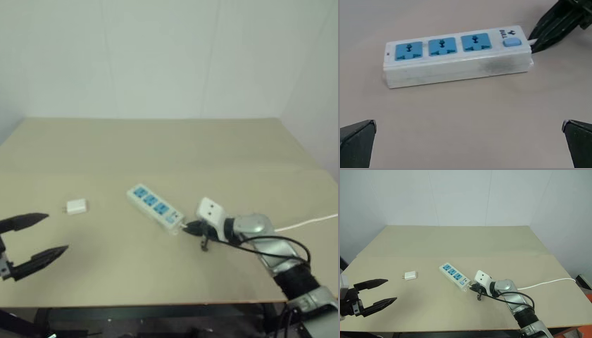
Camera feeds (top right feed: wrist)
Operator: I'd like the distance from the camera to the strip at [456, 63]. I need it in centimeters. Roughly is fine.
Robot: About 33 cm
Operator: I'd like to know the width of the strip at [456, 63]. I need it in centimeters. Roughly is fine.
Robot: About 6 cm
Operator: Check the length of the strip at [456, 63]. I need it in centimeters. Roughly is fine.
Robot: About 17 cm
